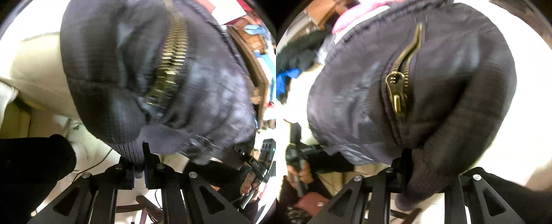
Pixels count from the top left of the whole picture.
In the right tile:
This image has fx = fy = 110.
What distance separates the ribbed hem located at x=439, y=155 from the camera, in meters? 0.071 m.
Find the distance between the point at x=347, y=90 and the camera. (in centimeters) 10.9 cm.
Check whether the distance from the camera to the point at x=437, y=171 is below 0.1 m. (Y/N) Y.
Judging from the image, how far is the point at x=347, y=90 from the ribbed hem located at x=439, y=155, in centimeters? 12.6 cm.
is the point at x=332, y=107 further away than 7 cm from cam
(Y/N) Y.
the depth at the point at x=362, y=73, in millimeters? 101 mm.
